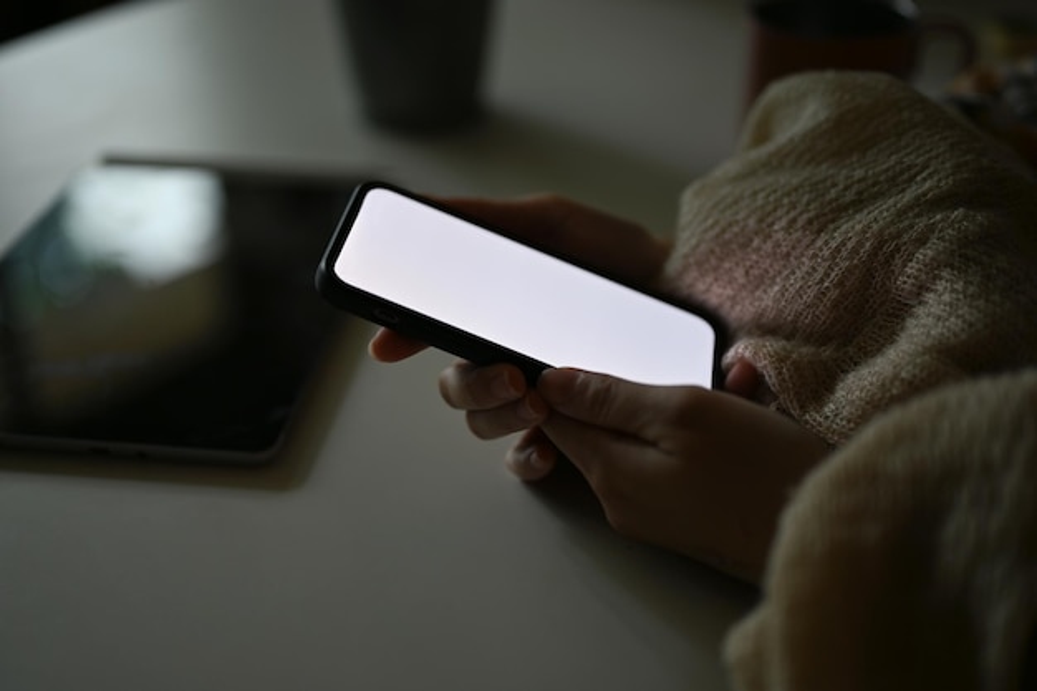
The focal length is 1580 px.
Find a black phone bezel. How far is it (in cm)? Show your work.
Pixel: (448, 330)
Edge pixels: (318, 267), (723, 350)
Size in the image = sqrt((723 - 318)^2 + (350 - 267)^2) = 413 px
Physical size ≈ 13.8 cm
Depth = focal length * physical size / size in the image = 1580 * 13.8 / 413 = 52.8 cm
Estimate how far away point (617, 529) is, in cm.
54.5
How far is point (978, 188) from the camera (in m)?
0.544
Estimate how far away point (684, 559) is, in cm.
53.8
